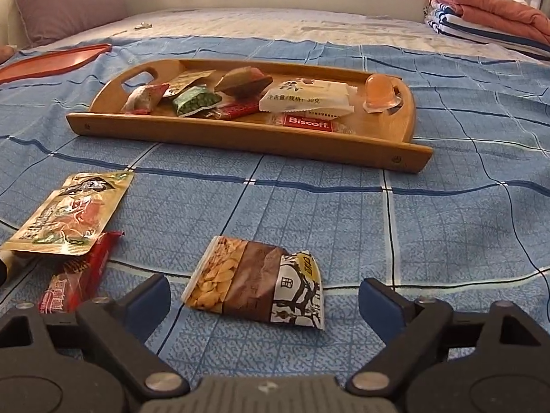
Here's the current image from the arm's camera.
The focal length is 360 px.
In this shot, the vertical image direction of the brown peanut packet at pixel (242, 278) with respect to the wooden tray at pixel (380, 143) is down.
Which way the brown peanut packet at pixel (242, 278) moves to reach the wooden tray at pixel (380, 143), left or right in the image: right.
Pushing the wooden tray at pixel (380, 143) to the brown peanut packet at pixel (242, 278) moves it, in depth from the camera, closer
